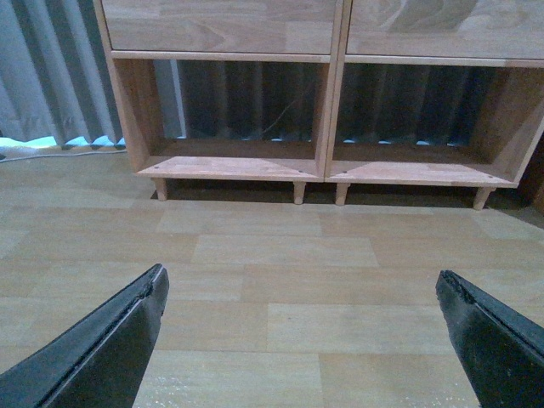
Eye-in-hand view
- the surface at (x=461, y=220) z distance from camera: 106.0 cm
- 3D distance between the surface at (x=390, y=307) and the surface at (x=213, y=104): 94.2 cm
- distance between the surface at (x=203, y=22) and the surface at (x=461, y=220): 94.1 cm
